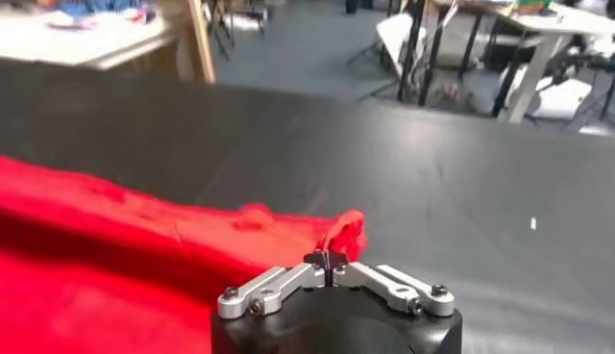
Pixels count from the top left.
Range to the spot at 160,319? (in meters) -> 0.231
Kindly provide the distance between the spot at 176,317 and the spot at 160,319. (in meters) -> 0.014
Measure the straight-line distance from the spot at 95,302 to the spot at 405,132. (in meters) -> 0.416
Pick the nearer of the spot at 405,132 and the spot at 98,156. -> spot at 98,156
If you stretched a string from the spot at 98,156 straight to the spot at 207,48, how long would it be? (in meters) -> 0.801
Depth reading at the spot at 176,317? (in meters) -> 0.242
For this image, determine the depth of the spot at 397,148. (in meters) -> 0.434
Find the distance between the spot at 95,302 and the camera. (in meters) -> 0.236
